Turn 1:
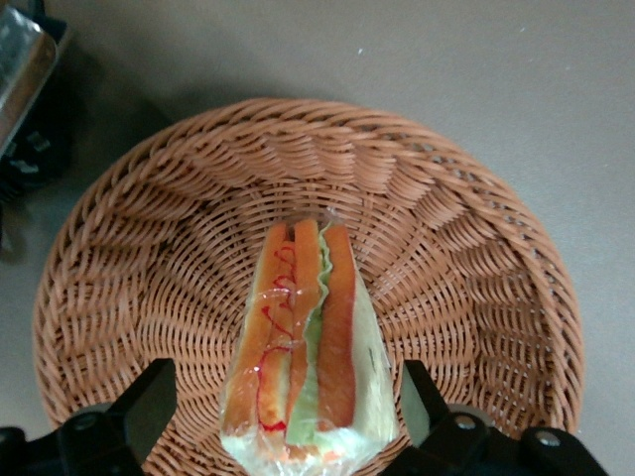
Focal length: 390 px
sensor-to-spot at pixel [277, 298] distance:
165 mm
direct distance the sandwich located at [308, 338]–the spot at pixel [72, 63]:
220 mm
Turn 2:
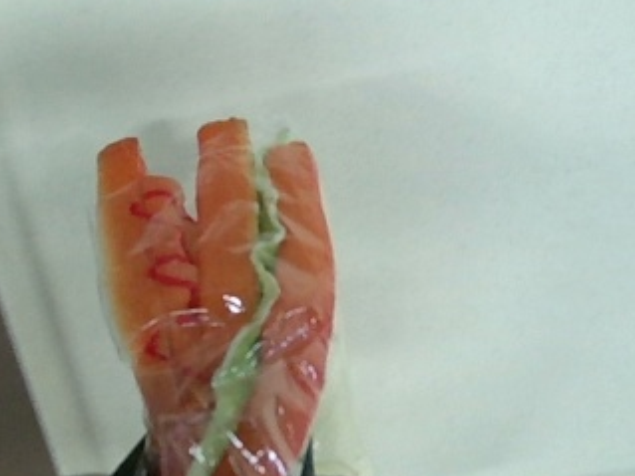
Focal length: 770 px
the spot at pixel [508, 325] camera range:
275 mm
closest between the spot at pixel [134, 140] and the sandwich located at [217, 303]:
The sandwich located at [217, 303]
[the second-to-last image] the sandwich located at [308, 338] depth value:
145 mm
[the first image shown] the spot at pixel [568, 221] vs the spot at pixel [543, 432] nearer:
The spot at pixel [543, 432]
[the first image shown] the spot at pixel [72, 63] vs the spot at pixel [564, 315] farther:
The spot at pixel [72, 63]
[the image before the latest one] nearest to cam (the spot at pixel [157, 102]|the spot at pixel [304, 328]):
The spot at pixel [304, 328]
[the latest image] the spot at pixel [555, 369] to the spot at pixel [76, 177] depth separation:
39 mm
